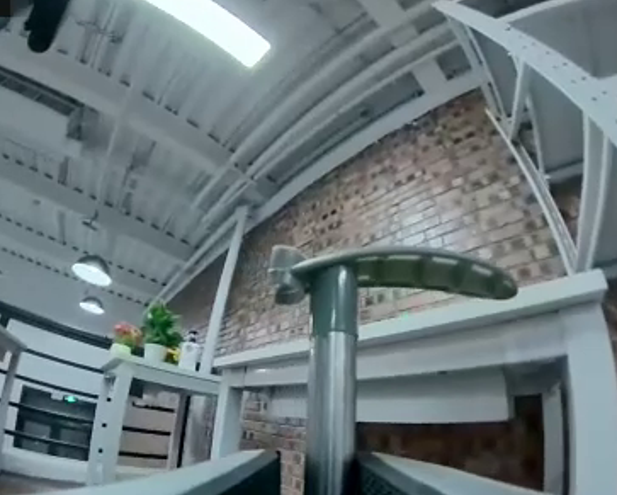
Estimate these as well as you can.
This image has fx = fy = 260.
Question: How far away from the viewer does point <96, 358> sit? Use m.
Answer: 4.39

Question: What's the camera's distance to point <162, 278>? Use m.
Answer: 4.88

Question: I'd like the distance from the camera to point <478, 436>. Use m.
Answer: 0.53

